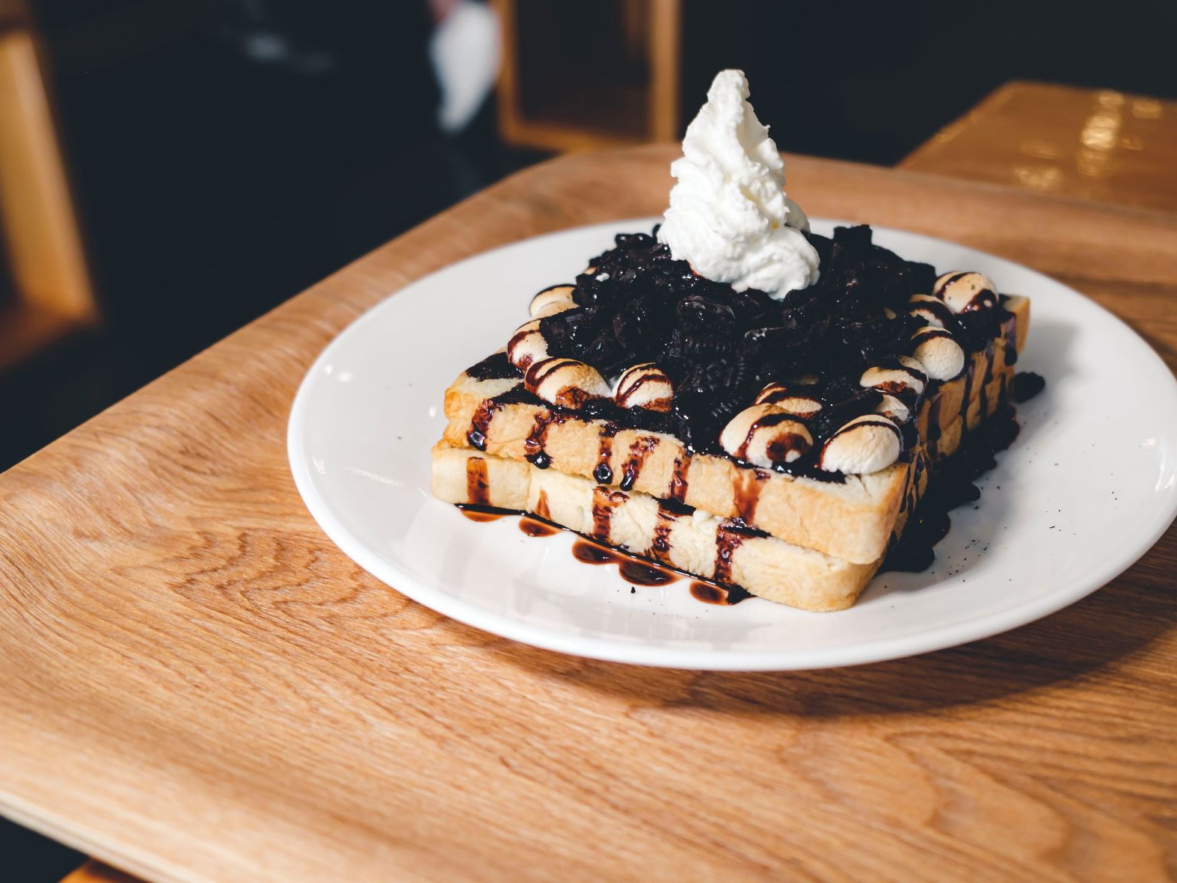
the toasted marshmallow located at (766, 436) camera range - 487 mm
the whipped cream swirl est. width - 43 mm
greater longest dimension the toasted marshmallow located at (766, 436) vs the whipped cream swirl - the whipped cream swirl
